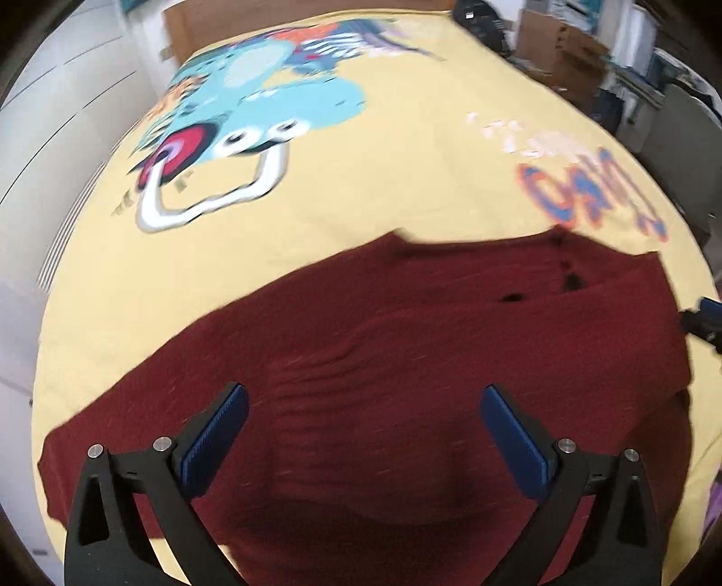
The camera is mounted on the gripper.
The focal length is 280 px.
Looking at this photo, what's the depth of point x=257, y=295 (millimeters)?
199 mm
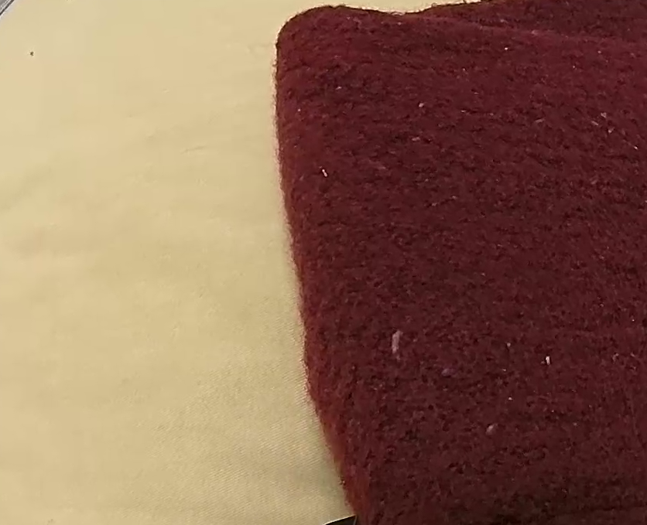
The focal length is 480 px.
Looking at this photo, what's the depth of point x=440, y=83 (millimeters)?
124 mm
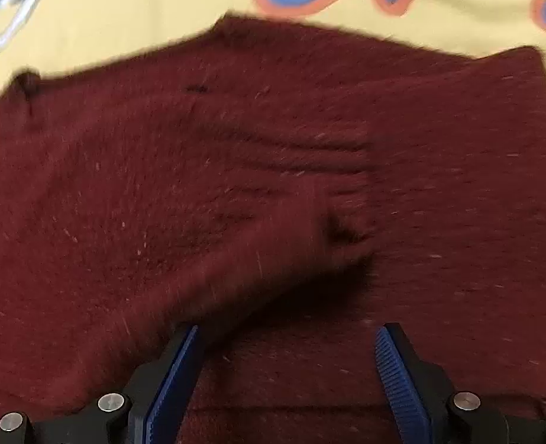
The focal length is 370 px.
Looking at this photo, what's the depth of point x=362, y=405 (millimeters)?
137 mm
